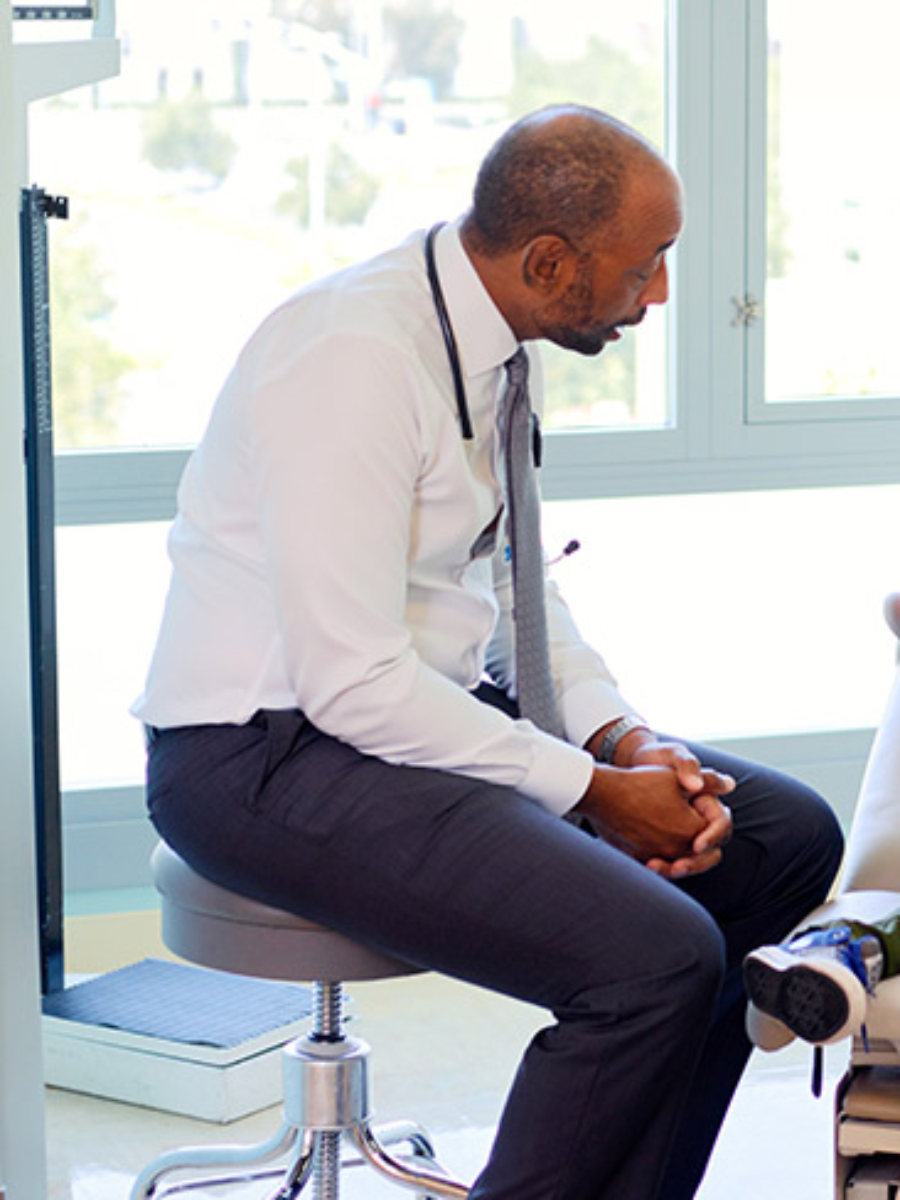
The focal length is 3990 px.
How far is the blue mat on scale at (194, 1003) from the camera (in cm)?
517.1
